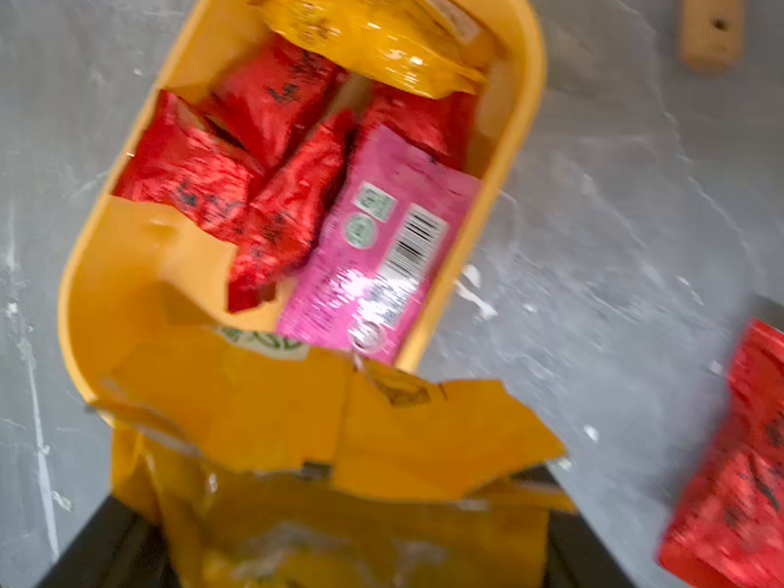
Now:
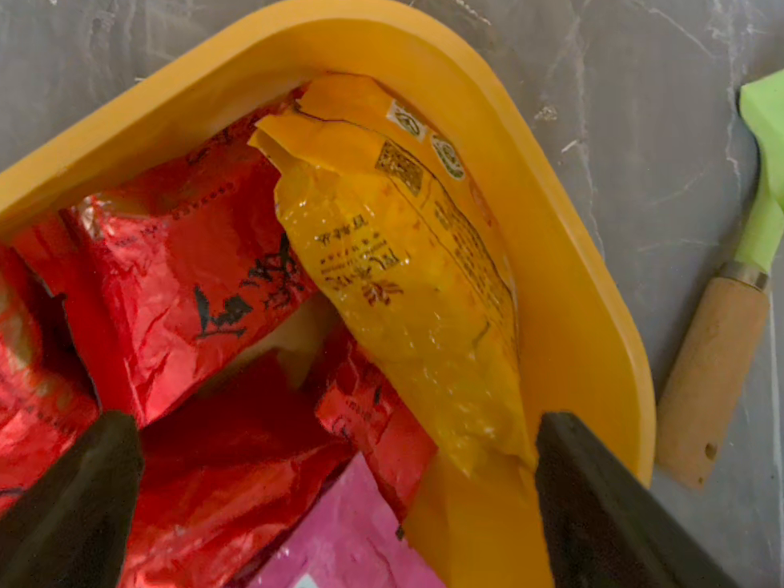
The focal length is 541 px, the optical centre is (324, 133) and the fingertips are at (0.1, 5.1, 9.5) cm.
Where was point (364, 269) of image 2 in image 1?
[308, 21]
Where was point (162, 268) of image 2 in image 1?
[252, 87]
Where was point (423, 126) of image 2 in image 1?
out of view
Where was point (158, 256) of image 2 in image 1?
[248, 83]
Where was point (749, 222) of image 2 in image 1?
out of view
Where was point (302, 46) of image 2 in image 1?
out of view
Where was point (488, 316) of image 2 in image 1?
[376, 4]
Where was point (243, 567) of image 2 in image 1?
[326, 185]
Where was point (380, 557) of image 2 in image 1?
[419, 172]
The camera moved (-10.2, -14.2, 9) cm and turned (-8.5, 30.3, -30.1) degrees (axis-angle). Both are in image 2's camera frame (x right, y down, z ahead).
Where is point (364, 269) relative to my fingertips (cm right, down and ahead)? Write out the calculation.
In image 1: (308, 21)
Lens distortion: small
Without the rotation = (308, 21) rotated by (8.5, -30.3, 30.1) degrees = (94, -161)
Parallax in y = -161 - 269 = -430 px
Pixels from centre = -161 - 133 = -294 px
Depth = (focal length × move down - pixels from centre × move ahead) / parallax = (541 × (-14.2) - (-294) × 9) / (-430) = (-7682.2 - (-2646)) / (-430) = -5036.2 / (-430) = 11.7 cm
Right of the camera = (x - centre x) × depth / focal length = (364 - 324) × 11.7 / 541 = 0.9 cm
Down from the camera = (y - centre y) × depth / focal length = (269 - 133) × 11.7 / 541 = 2.9 cm
Offset = (right, down, depth) - fingertips = (0.9, 2.9, 11.7) - (0.1, 5.1, 9.5) = (0.8, -2.2, 2.2) cm
If I closed now, would that point be between the fingertips? no
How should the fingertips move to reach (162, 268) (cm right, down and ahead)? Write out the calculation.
In image 1: (252, 87)
Lens distortion: small
Without the rotation = (252, 87) rotated by (8.5, -30.3, 30.1) degrees = (-17, -141)
Parallax in y = -141 - 268 = -409 px
Pixels from centre = -141 - 133 = -274 px
Depth = (focal length × move down - pixels from centre × move ahead) / parallax = (541 × (-14.2) - (-274) × 9) / (-409) = (-7682.2 - (-2466)) / (-409) = -5216.2 / (-409) = 12.8 cm
Right of the camera ≈ -3.8 cm
Down from the camera ≈ 3.0 cm
Offset = (right, down, depth) - fingertips = (-3.8, 3.0, 12.8) - (0.1, 5.1, 9.5) = (-3.9, -2.1, 3.3) cm
If I closed now, would that point be between the fingertips? no
